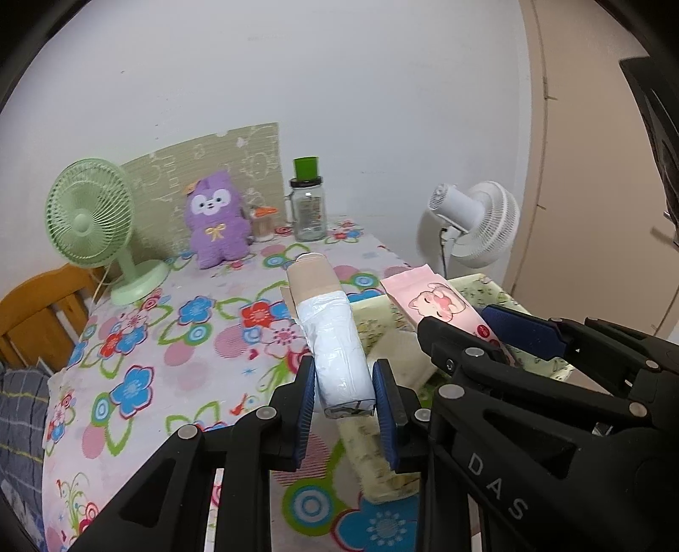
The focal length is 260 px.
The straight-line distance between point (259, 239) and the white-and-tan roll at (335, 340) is 53.8 cm.
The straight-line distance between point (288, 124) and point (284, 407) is 65.6 cm.
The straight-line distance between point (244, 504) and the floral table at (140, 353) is 40.3 cm.
